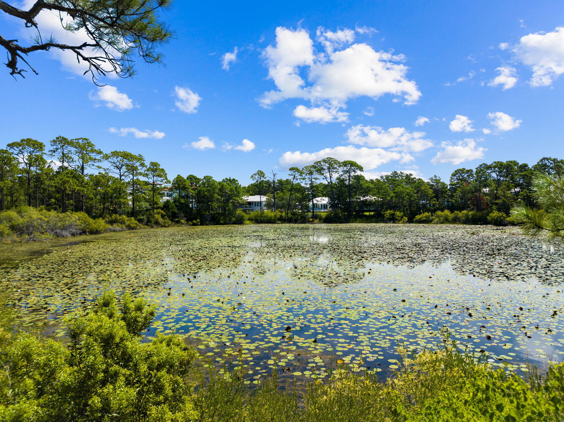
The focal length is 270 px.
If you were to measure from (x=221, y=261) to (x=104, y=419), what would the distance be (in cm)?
1220

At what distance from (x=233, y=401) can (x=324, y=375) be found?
1.85 meters

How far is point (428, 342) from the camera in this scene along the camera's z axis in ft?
17.3

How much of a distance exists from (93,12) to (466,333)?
30.8ft

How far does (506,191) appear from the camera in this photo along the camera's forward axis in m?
43.4

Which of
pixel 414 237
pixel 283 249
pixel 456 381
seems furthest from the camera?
pixel 414 237

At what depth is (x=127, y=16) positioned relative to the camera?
4.79 metres

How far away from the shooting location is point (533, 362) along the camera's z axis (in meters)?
4.55

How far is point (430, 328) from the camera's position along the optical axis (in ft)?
19.3

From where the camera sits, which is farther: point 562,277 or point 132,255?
point 132,255

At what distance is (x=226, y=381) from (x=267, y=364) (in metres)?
1.59

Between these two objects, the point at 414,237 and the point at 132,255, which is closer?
the point at 132,255

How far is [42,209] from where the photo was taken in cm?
2931

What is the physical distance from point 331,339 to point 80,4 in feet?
25.2

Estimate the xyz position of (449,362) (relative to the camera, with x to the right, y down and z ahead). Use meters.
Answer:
(2.35, 2.13, 3.72)

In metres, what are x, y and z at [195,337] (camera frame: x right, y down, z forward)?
(-1.84, 2.67, 5.61)

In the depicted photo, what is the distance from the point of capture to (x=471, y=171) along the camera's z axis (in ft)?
212

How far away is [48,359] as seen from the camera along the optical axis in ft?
6.74

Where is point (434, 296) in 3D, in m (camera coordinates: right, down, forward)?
(4.65, 2.62, 8.12)

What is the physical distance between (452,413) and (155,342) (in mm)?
2744

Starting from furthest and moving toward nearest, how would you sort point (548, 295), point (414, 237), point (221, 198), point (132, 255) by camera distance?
point (221, 198) → point (414, 237) → point (132, 255) → point (548, 295)

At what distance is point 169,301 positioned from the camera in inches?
306

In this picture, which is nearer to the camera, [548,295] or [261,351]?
[261,351]
